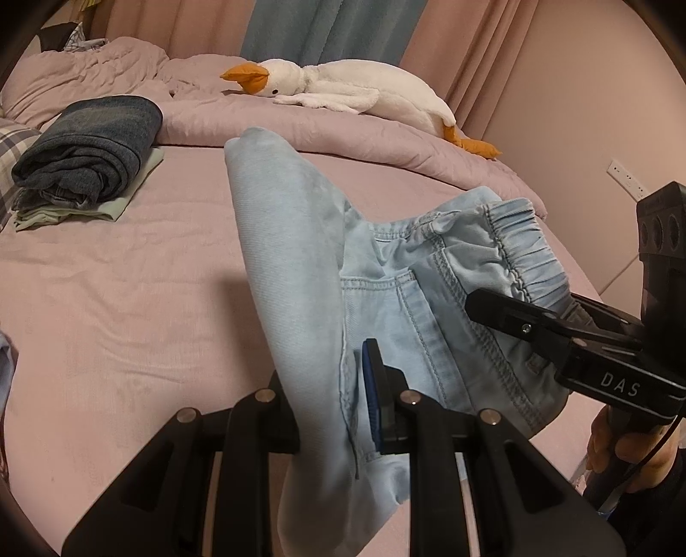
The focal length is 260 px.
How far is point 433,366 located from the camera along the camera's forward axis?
13.4 centimetres

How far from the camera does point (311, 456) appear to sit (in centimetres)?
7.4

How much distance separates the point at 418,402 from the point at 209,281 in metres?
0.209

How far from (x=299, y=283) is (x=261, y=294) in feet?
0.045

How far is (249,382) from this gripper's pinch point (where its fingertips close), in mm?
88

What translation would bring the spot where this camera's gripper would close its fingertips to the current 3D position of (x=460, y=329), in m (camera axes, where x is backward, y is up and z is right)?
(-0.007, 0.006, 0.067)

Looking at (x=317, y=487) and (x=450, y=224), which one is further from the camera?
(x=450, y=224)

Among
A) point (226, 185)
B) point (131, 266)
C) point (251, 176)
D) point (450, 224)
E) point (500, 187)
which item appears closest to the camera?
point (251, 176)

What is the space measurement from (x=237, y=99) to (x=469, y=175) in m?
0.591

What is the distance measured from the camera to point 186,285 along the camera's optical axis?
0.208 meters

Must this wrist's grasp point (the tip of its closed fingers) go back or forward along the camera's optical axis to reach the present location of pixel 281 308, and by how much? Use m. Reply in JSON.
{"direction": "back", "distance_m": 0.046}

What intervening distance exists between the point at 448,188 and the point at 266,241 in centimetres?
59.3

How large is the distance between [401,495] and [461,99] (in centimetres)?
167.3

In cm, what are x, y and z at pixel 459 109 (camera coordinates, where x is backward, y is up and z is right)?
(-121.0, 100.9, 69.6)

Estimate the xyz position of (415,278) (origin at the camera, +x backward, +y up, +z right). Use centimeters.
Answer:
(-15.8, 0.0, 4.5)

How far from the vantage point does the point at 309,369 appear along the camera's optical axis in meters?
0.083

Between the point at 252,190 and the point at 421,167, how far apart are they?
552 millimetres

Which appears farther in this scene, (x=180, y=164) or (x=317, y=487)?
(x=180, y=164)

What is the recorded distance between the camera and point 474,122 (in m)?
1.283

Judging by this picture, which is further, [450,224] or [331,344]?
[450,224]

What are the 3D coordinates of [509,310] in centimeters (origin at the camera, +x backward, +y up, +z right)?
(-10.8, -1.5, 8.1)

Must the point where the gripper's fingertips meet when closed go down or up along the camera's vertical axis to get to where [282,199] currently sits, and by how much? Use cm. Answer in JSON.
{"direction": "up", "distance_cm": 6.5}

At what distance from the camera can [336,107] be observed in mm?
510

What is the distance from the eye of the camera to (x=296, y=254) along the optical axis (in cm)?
9.1

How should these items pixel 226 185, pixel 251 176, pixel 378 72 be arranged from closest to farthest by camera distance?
pixel 251 176 < pixel 226 185 < pixel 378 72

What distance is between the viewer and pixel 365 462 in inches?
3.47

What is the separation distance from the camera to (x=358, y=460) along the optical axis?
8.7cm
